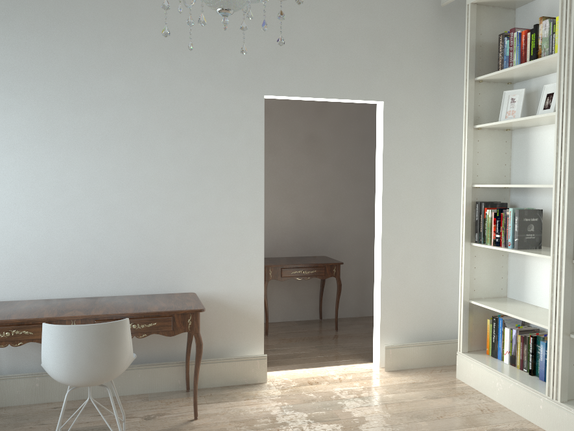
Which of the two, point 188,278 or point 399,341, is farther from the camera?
point 399,341

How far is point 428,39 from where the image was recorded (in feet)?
14.2

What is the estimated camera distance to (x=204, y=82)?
390 centimetres

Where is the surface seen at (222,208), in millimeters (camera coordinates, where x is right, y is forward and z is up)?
(-446, 3971, 47)

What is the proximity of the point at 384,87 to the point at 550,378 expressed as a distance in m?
2.27

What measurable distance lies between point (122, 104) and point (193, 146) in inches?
20.5

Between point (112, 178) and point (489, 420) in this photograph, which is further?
point (112, 178)

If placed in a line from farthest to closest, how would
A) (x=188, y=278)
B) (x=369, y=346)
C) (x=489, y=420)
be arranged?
(x=369, y=346), (x=188, y=278), (x=489, y=420)

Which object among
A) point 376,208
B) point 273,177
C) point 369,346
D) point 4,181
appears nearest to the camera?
point 4,181

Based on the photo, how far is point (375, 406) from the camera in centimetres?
358

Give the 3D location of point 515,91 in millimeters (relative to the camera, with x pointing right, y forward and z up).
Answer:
(1528, 3830, 831)

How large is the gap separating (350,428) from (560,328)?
1.29m

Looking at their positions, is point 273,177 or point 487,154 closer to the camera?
point 487,154

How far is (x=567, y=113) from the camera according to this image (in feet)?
10.0

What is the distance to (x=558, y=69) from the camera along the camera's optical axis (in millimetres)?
3120

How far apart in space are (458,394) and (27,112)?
3.31 m

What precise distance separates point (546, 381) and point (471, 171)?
1485 mm

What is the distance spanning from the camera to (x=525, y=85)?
3.95 m

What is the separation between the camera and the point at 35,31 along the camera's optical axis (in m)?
3.61

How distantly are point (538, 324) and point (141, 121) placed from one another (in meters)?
2.78

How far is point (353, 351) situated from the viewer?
477cm

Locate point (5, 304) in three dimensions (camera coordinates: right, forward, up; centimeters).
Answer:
(-168, 346, -53)

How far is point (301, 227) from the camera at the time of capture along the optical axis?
5.82 m
